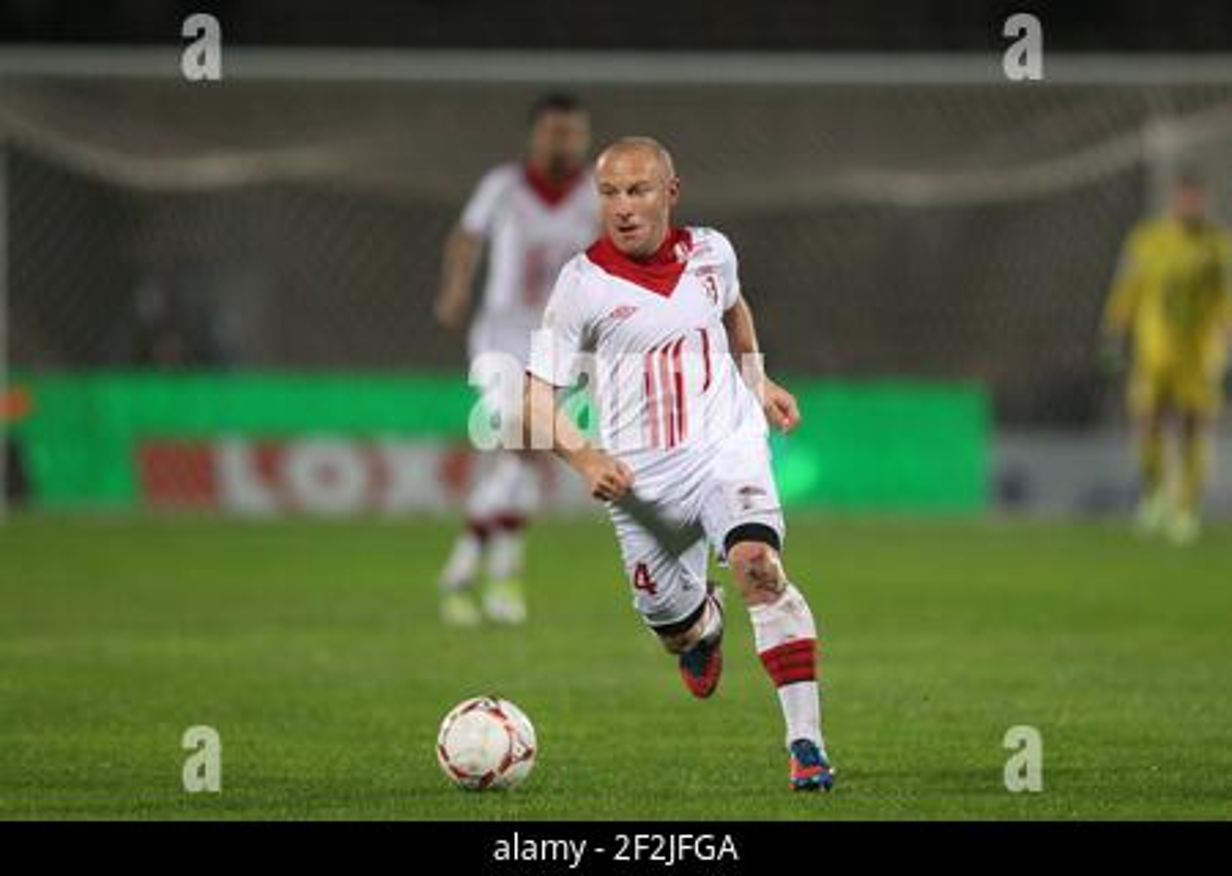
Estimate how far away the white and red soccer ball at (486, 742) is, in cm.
1635.9
